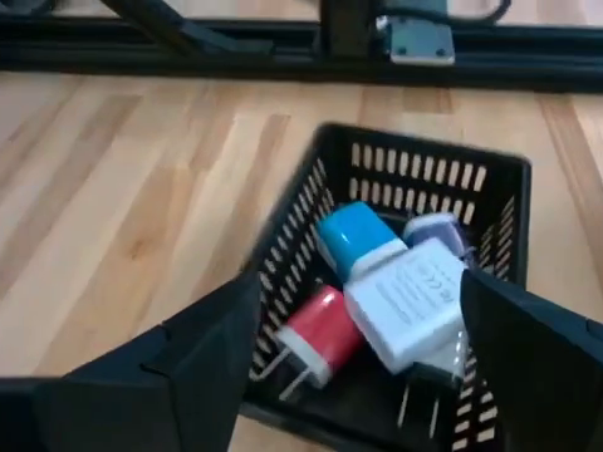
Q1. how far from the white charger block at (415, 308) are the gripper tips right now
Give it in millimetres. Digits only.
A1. 65

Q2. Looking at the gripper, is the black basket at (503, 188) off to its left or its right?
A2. right

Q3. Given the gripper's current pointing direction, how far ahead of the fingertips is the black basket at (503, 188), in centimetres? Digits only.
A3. 11.3

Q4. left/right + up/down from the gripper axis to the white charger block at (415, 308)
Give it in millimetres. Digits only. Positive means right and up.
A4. (24, -36)

